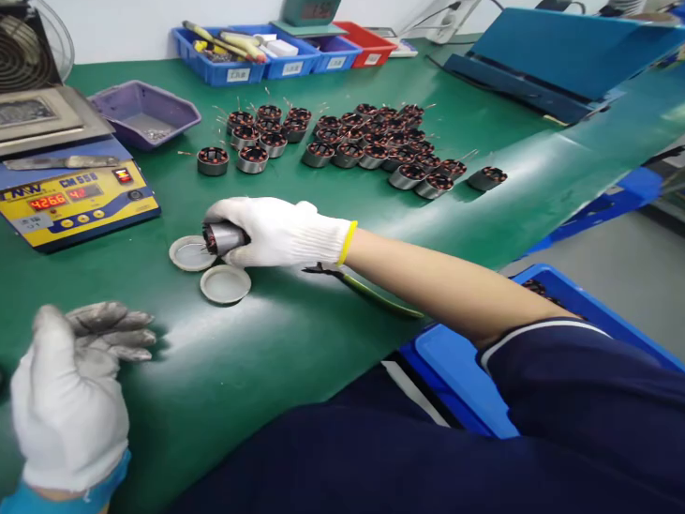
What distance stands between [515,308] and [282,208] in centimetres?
21.2

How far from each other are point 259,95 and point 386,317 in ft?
2.038

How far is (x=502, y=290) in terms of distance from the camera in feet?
0.947

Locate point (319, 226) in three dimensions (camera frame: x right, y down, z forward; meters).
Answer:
(-0.020, -0.034, 0.255)

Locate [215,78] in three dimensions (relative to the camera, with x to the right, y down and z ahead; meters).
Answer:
(-0.233, -0.459, 0.471)

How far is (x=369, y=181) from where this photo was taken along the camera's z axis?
51.0cm

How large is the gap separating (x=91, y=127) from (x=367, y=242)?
12.90 inches

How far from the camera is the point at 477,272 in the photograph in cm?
28.1

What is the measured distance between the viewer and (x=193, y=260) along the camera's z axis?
0.303m

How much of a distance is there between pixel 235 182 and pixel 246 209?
0.733 feet

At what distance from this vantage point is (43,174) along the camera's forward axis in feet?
0.651

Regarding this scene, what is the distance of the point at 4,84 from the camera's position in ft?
0.662

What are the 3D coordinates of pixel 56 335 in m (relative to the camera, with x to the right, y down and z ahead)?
(-0.158, 0.062, 0.136)

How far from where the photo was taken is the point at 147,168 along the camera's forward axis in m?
0.366

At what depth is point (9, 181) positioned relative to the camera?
182 mm

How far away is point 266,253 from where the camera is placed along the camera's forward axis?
0.256 metres
